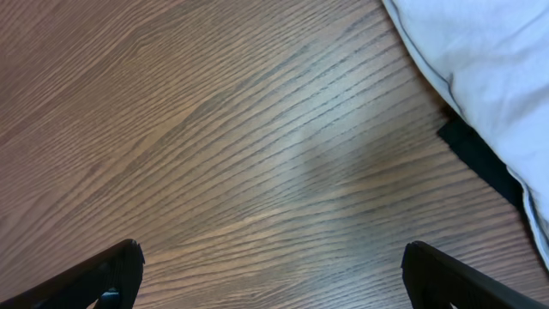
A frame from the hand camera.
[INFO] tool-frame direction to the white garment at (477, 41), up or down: up
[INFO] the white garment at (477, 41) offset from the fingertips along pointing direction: 10.7 centimetres
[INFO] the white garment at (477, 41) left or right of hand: right
